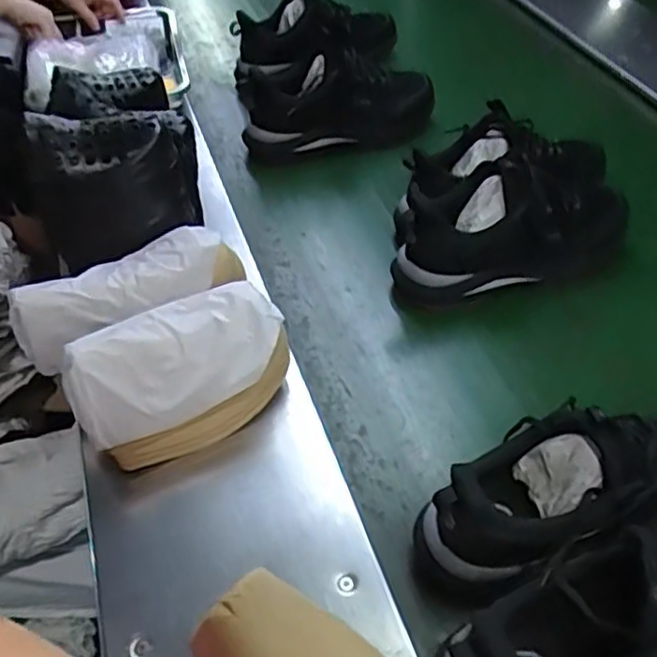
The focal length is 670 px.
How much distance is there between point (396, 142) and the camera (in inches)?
42.31

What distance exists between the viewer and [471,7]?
1488mm

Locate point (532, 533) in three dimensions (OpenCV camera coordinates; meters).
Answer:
(0.161, 0.162, 0.530)

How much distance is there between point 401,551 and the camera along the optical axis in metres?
0.615

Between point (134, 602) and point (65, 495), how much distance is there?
48.7 centimetres

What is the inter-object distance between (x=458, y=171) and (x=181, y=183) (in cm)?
37.9

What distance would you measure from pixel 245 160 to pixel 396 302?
359 mm

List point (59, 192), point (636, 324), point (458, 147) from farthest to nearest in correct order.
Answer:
point (458, 147) > point (636, 324) > point (59, 192)

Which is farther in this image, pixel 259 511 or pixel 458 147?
pixel 458 147

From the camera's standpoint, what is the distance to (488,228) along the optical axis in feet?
2.603

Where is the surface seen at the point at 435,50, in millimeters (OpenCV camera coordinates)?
(247, -641, 1551)

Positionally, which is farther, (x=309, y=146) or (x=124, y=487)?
(x=309, y=146)

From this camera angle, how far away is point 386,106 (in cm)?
101.7

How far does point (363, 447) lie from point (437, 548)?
0.142m

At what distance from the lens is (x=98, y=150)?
686 millimetres

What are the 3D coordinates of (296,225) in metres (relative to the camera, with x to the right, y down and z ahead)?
(-0.045, -0.145, 0.942)

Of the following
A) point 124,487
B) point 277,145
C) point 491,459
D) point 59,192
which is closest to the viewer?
point 491,459

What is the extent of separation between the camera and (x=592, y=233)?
2.700 ft

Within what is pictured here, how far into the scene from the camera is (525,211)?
777 millimetres

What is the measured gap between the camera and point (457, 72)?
5.024 ft

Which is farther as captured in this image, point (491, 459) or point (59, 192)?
point (59, 192)

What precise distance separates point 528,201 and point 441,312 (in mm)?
163

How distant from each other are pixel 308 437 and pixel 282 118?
0.523m
